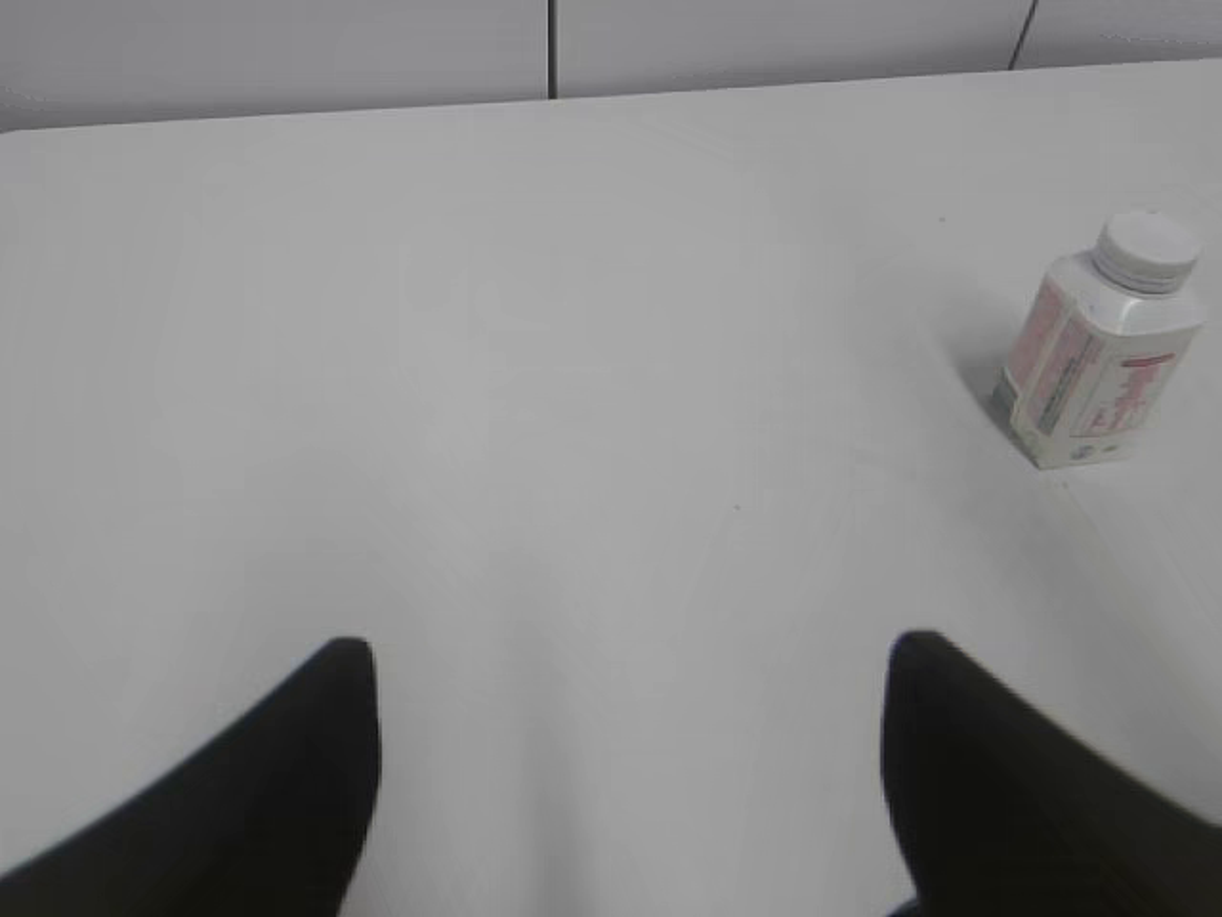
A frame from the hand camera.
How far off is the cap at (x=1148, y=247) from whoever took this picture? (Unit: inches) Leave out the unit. 13.7
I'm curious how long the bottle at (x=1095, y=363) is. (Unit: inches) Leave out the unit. 4.2
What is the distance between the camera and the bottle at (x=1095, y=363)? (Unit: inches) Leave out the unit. 14.2
